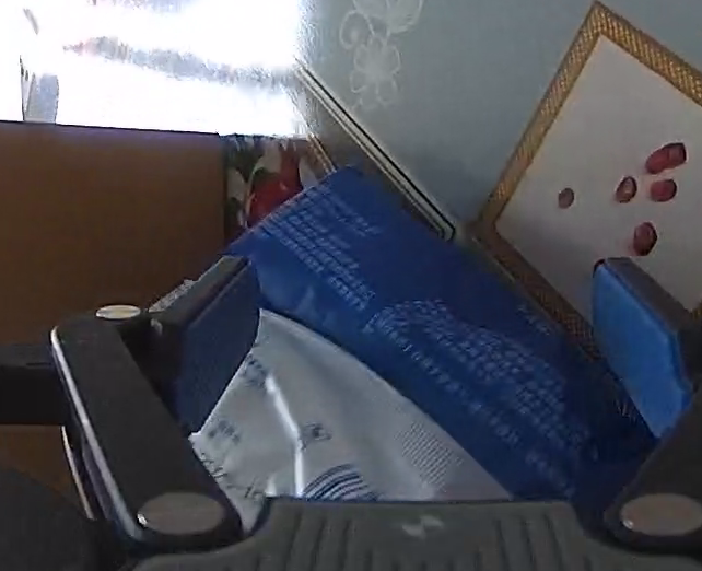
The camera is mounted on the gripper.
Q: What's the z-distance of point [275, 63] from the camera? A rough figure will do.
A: 281 millimeters
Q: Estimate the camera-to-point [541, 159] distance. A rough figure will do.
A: 196 millimeters
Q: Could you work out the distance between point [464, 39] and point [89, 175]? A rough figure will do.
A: 142 millimeters
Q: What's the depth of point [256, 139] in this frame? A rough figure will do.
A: 292 millimeters
